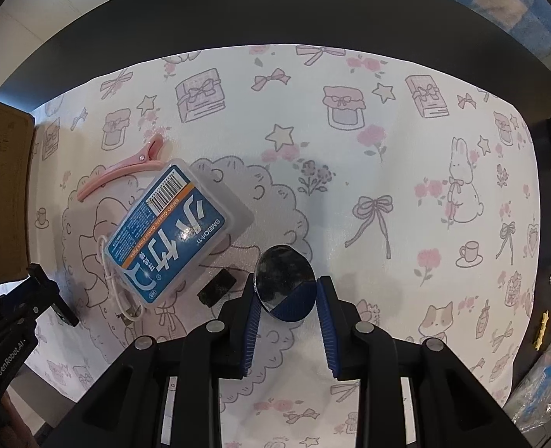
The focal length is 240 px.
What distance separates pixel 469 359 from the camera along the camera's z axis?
185 millimetres

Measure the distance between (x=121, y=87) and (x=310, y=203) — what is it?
0.825ft

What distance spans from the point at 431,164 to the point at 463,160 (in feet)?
0.15

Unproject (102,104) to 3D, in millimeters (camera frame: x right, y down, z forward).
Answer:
(-208, -140, 202)

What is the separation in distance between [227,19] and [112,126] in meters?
0.17

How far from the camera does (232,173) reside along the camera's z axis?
0.19 m

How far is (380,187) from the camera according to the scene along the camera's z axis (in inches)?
7.43

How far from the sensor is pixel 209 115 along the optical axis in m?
0.20

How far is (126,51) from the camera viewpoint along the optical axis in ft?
0.66

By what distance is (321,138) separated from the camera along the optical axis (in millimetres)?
190

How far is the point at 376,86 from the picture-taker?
18.4 centimetres

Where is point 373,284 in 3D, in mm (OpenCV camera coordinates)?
(85, 53, 192)

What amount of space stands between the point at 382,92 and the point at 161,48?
247mm

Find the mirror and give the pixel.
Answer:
[284,281]

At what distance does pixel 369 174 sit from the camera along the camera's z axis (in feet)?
0.62

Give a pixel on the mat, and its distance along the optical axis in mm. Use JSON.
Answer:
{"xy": [363, 207], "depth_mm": 190}
